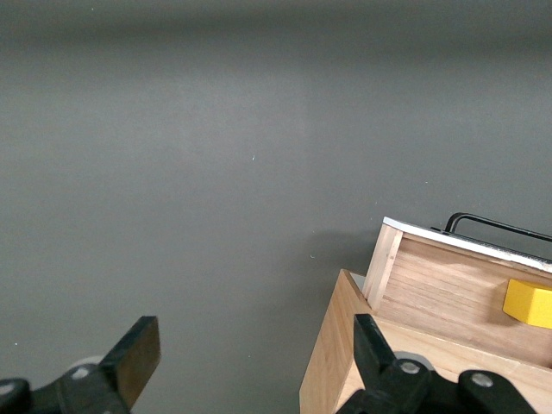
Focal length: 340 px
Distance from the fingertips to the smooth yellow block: 44.0 centimetres.
